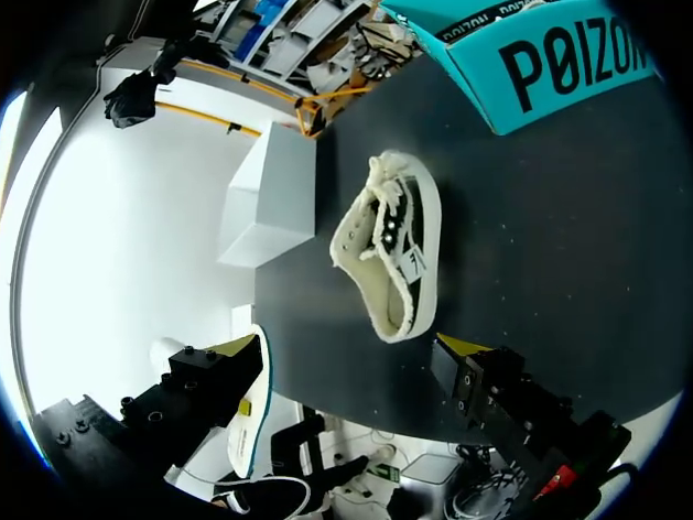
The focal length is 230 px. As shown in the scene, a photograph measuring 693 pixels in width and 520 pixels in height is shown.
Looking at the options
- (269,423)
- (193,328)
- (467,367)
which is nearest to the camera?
(467,367)

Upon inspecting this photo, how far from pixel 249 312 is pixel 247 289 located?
402 mm

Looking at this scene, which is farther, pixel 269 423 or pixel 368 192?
pixel 269 423

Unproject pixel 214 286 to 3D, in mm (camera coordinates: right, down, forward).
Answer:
(-895, 184, 1392)

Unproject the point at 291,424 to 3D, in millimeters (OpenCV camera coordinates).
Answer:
(-437, 1300, 1466)

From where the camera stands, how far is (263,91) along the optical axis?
1715mm

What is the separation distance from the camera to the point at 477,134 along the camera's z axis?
0.822 feet

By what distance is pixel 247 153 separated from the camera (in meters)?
1.720

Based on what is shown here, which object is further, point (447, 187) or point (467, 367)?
point (447, 187)

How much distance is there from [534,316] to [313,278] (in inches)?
16.14

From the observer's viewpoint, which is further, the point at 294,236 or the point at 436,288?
the point at 294,236

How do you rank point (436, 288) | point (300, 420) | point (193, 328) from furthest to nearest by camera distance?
point (300, 420)
point (193, 328)
point (436, 288)

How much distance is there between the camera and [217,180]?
1.527 meters

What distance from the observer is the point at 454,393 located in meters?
0.076

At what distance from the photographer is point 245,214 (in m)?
0.769

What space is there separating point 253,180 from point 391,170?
0.587 m

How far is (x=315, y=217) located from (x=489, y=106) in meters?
0.415

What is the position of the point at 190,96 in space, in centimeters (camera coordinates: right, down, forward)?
(-141.0, -146.0, 133.8)

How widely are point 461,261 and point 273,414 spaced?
5.805 ft

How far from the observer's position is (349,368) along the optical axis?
37.4 centimetres

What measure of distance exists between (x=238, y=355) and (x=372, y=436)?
1.515 m

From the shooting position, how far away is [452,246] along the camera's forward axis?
0.894 feet

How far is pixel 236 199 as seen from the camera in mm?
754
